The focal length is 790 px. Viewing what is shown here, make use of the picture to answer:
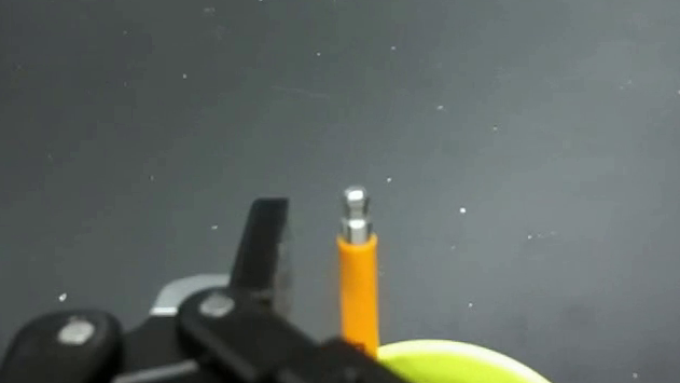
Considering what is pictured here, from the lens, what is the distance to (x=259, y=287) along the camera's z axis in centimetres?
12.6

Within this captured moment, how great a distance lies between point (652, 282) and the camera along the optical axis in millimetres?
286

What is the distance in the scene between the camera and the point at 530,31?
0.331m

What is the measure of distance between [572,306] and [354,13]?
152 mm

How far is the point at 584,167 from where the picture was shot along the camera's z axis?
30.5 cm

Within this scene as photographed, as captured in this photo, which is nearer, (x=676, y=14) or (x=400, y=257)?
(x=400, y=257)

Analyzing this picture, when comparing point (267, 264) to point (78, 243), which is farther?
point (78, 243)

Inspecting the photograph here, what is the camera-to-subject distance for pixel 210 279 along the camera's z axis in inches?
11.56

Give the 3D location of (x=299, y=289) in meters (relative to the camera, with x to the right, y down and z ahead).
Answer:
(-0.015, 0.035, 0.292)

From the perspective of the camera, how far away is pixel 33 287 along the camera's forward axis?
0.978 ft

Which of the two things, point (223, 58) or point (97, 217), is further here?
point (223, 58)

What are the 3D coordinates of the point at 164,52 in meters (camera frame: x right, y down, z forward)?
(-0.075, -0.060, 0.337)

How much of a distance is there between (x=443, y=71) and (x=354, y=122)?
0.144ft

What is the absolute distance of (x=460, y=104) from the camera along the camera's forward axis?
31.9 centimetres

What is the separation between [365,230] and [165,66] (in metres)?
0.199

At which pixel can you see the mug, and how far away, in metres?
(463, 372), 0.187 metres

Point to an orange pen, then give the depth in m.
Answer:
(359, 288), 0.166 m

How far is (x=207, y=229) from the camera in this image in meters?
0.304

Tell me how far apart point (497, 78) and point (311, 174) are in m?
0.087
